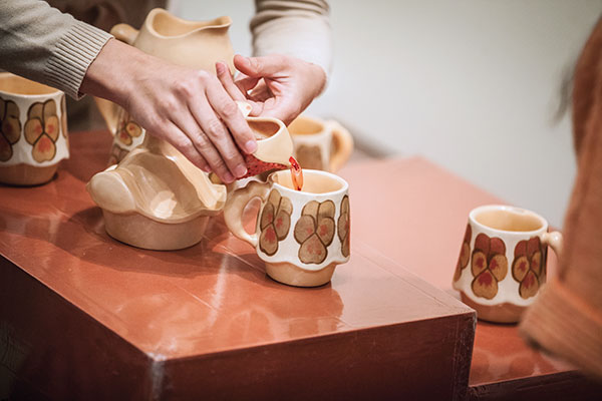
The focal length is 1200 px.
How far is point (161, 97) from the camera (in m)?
1.205
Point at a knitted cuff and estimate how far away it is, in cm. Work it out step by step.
Pixel: (74, 57)
Opposite edges: (57, 87), (93, 26)
Apparent size = sqrt((93 - 57)**2 + (87 - 26)**2) = 71 px
Actual size ~ 7.5 cm
Depth = focal length * actual size / apparent size = 1200 * 7.5 / 71 = 126.8 cm
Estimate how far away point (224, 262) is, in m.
1.283
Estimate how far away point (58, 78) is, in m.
1.281
